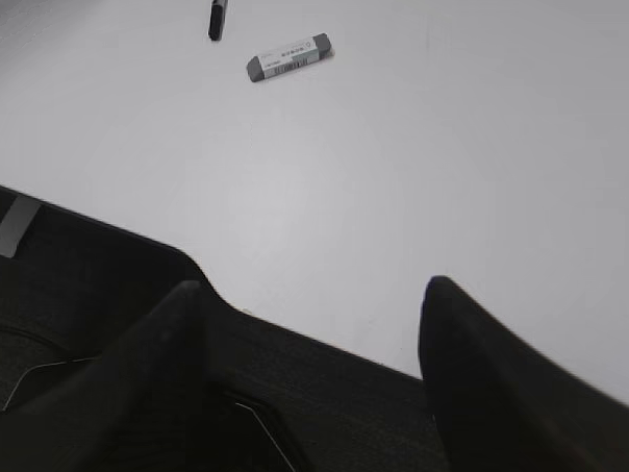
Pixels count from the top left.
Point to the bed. I can't answer that: there isn't a bed in the photo.
Check which of the spot at pixel (251, 419) and the spot at pixel (504, 422) is farther from the camera. The spot at pixel (251, 419).
Please report the distance between the lens and the eraser. Use m. Somewhere near 0.370m.
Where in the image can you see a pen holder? This image doesn't seem to have a pen holder in it.
